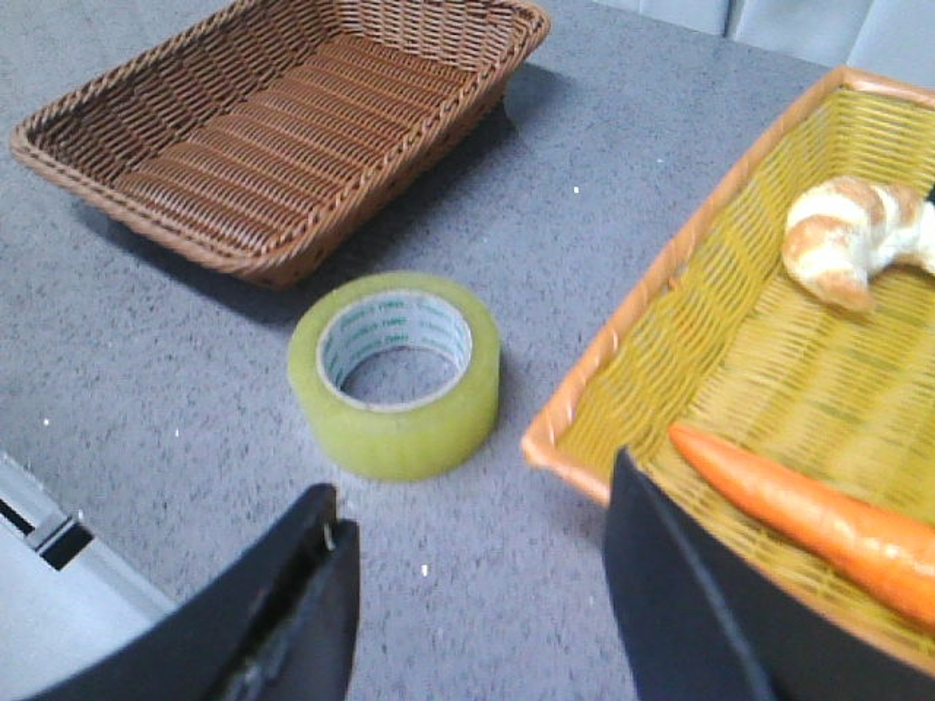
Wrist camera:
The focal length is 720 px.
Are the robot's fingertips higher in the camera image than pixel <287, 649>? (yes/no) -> Yes
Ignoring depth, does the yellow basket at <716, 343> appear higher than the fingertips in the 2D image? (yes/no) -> Yes
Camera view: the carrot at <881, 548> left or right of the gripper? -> Right
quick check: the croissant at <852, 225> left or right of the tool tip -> Right
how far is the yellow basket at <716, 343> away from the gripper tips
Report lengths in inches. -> 12.7 in
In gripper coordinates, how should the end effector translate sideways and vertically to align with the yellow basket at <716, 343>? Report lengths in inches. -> 5.4 in to the right; 3.0 in down
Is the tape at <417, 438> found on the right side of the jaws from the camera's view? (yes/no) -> No
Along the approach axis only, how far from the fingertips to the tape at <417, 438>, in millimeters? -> 212 mm
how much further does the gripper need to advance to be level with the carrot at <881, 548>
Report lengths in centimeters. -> 14.8 cm
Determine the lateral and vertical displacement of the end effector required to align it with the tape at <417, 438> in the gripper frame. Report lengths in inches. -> 1.1 in to the left; 3.9 in down
